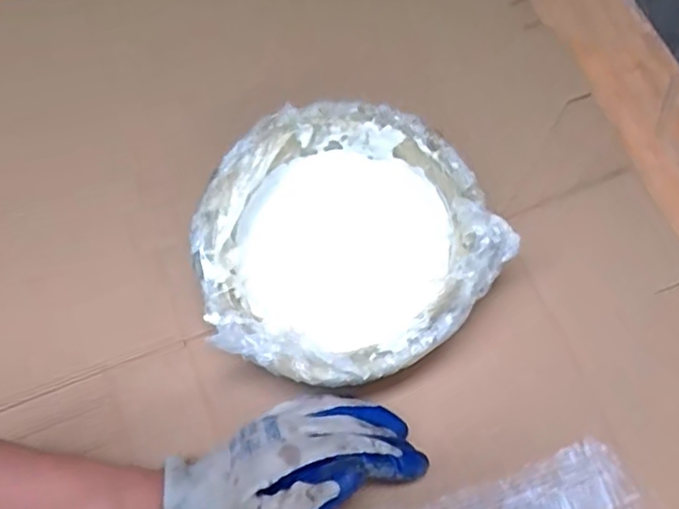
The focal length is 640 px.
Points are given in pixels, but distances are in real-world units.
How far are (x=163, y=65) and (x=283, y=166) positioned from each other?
0.518m

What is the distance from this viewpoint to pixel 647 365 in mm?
450

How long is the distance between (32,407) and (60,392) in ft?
0.071

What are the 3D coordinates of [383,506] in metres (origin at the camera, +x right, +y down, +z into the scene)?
(0.029, 0.169, 0.434)

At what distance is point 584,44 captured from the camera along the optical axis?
57.9cm

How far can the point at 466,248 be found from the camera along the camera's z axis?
1.380 ft

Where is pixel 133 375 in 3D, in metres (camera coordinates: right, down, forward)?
(-0.151, 0.088, 0.473)

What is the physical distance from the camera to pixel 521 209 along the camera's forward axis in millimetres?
499

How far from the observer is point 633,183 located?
1.671ft

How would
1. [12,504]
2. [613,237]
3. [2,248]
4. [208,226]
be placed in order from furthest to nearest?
1. [2,248]
2. [613,237]
3. [208,226]
4. [12,504]

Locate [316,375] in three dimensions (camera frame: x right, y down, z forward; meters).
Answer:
(-0.014, 0.075, 0.398)

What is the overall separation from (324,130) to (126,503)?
280mm

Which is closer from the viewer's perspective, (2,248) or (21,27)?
(21,27)

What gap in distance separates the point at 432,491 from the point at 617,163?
29.2 cm

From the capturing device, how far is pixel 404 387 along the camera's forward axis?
45.6 cm

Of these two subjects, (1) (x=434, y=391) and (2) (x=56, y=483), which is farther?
(1) (x=434, y=391)

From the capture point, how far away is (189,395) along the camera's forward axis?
0.464m

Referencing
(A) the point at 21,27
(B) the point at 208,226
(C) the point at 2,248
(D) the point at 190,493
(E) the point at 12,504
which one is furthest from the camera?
(C) the point at 2,248

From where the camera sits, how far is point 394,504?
435mm

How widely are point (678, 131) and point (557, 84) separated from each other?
0.115 metres

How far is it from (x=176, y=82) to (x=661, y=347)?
0.744 m

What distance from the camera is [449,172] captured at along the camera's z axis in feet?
1.457

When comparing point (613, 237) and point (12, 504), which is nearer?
point (12, 504)
